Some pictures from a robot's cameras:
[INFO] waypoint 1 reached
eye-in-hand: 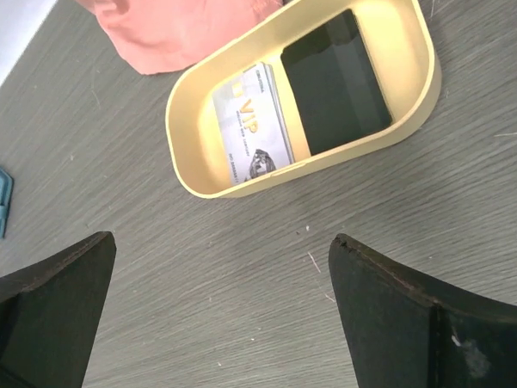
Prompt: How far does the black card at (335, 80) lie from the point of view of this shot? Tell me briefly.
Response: Maybe 0.255 metres.

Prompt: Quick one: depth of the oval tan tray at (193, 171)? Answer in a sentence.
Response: The camera is 0.296 metres from the oval tan tray at (193, 171).

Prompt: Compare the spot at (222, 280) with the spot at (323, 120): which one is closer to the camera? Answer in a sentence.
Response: The nearer one is the spot at (323, 120).

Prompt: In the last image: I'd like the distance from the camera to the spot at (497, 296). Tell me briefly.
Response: Roughly 0.213 metres.

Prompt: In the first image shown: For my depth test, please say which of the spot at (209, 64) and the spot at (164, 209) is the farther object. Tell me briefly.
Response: The spot at (164, 209).

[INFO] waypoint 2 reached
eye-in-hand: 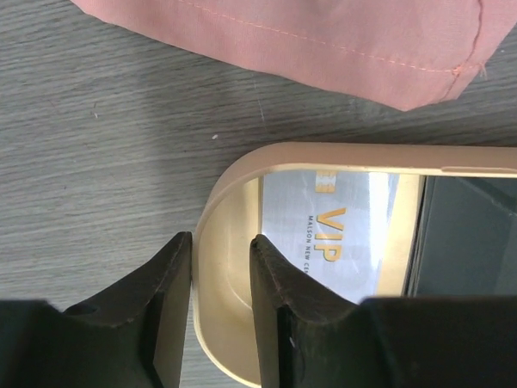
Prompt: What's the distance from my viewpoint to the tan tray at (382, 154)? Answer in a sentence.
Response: The camera is 0.144 metres from the tan tray at (382, 154).

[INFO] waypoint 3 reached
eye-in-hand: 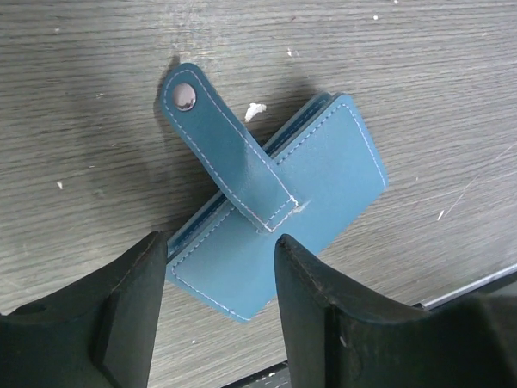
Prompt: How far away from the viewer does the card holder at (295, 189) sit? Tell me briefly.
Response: Somewhere near 0.160 metres.

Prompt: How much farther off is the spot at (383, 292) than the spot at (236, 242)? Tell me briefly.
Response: Roughly 0.139 metres farther from the camera.

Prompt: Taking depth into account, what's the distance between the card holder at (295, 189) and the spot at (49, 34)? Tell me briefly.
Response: Roughly 0.106 metres.

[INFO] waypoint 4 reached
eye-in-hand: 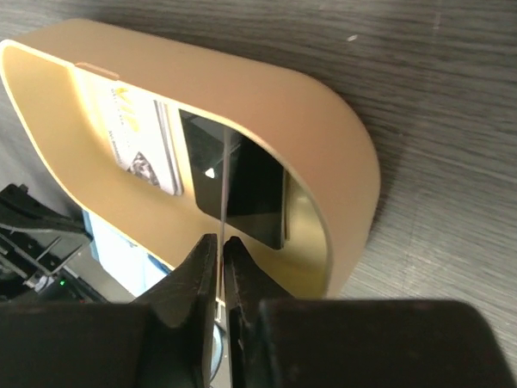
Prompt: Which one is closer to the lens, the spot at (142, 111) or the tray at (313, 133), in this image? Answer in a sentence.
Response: That's the tray at (313, 133).

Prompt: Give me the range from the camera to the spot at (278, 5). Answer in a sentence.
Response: The depth is 0.119 metres.

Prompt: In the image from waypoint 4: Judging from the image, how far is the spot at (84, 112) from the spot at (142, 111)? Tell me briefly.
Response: About 0.059 metres apart.

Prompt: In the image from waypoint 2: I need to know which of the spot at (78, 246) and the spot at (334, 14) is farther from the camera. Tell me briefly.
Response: The spot at (78, 246), I'd say.

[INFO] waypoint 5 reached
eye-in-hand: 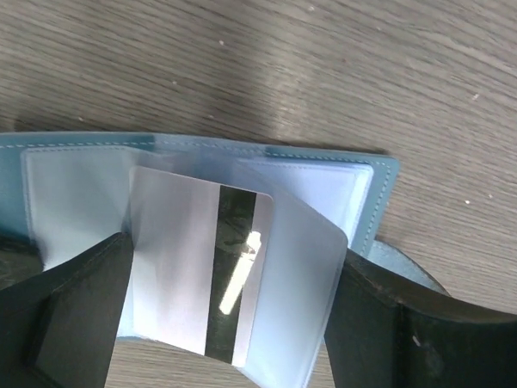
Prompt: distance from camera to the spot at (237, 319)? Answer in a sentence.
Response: The depth is 0.138 metres.

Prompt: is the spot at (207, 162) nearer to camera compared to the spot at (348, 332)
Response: No.

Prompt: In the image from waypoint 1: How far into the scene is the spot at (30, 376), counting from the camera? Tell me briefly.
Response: Roughly 0.082 metres.

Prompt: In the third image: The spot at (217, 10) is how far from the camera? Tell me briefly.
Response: 0.132 metres, roughly.

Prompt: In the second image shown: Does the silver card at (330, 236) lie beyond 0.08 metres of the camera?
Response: Yes.

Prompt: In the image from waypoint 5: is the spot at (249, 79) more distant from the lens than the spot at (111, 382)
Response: No.

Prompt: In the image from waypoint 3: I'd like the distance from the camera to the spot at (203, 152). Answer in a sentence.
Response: Its depth is about 0.136 metres.

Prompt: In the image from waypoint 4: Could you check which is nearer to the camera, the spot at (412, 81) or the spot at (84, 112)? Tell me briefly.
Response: Going with the spot at (412, 81).

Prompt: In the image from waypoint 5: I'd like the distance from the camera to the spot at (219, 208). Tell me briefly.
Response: 0.129 metres from the camera.

